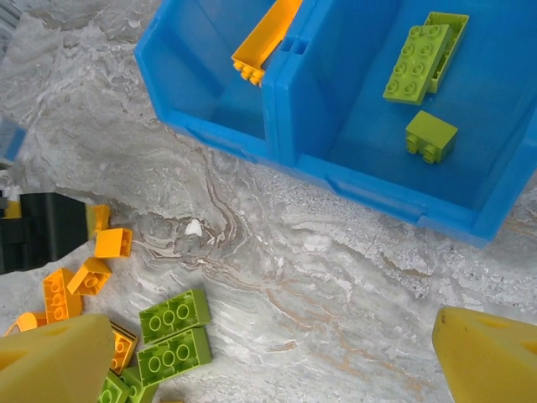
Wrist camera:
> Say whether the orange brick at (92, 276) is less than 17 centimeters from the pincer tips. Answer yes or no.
no
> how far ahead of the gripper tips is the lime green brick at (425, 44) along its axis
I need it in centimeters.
I'd say 22.0 centimeters.
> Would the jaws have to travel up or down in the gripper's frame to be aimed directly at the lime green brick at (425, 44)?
The gripper should go up.
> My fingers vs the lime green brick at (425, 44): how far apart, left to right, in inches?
It comes to 4.9 inches right.
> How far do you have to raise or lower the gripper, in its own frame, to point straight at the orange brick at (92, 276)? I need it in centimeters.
The gripper should go 15.4 centimeters down.
